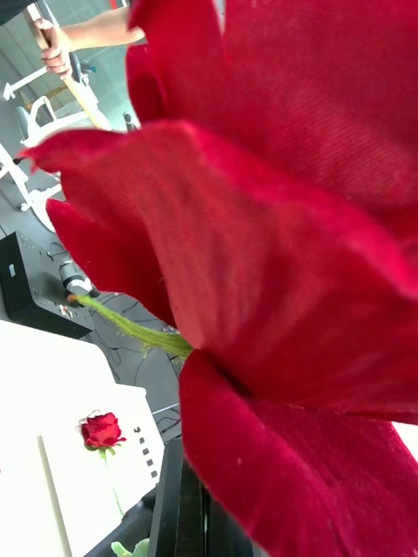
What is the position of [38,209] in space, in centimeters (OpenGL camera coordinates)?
(-158.4, 65.5, -319.6)

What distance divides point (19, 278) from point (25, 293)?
0.118 m

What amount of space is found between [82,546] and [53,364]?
1.160 ft

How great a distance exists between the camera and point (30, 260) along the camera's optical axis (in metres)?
2.238

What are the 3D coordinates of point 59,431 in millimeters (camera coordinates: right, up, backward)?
(-266, -276, -612)

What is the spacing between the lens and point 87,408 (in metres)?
0.660

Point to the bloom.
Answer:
(287,261)

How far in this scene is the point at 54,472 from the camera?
1.786ft

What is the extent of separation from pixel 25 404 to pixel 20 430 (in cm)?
5.4

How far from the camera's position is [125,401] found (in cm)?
79.6

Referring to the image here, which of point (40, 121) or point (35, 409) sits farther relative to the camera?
point (40, 121)

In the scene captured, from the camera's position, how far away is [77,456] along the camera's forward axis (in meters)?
0.641

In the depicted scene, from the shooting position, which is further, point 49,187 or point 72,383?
point 49,187

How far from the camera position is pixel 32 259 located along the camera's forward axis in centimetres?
226.4

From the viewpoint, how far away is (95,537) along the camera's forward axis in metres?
0.574

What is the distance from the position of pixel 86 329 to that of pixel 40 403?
2.023 meters

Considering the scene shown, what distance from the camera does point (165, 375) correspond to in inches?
168.16

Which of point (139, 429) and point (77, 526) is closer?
point (77, 526)
